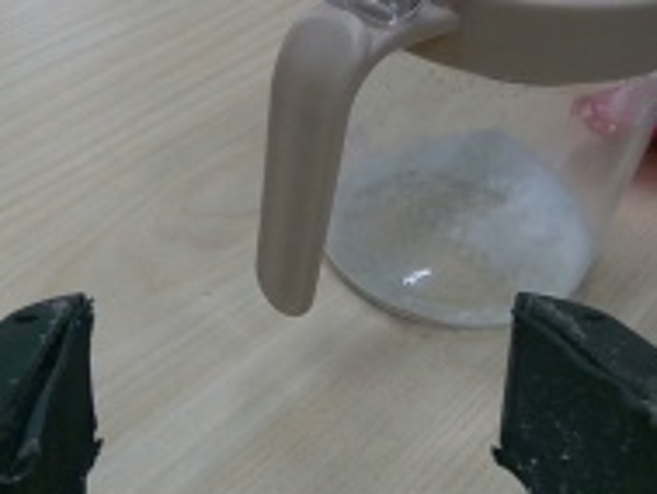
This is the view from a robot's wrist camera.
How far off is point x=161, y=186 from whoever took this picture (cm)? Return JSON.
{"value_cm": 23.8}
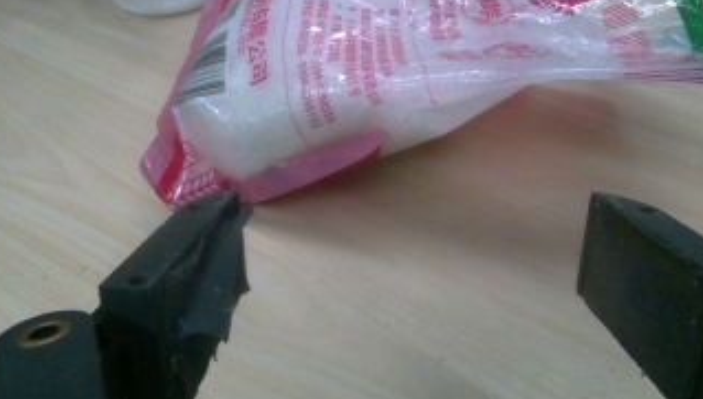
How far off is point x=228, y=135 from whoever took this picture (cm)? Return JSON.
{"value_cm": 16.2}
